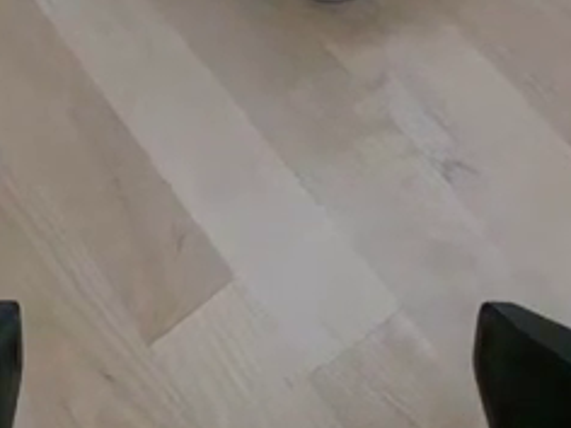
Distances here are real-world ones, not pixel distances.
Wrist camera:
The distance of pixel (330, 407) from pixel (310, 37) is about 16.2 centimetres.
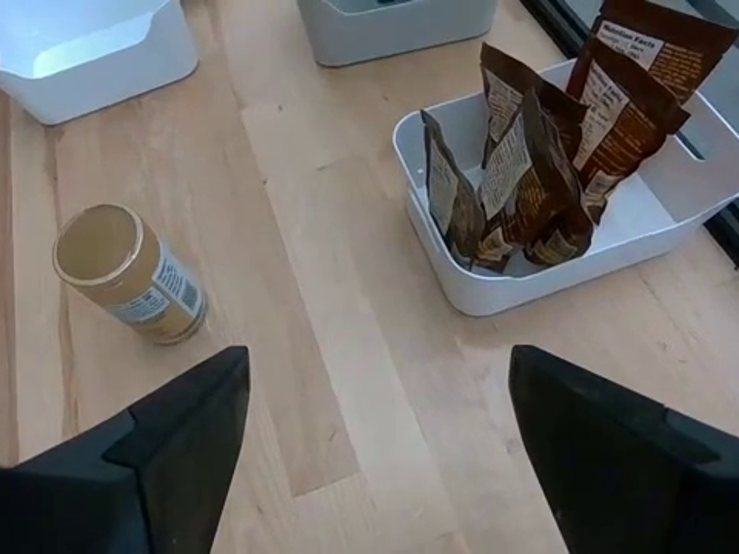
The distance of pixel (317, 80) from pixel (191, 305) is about 26.2 centimetres.
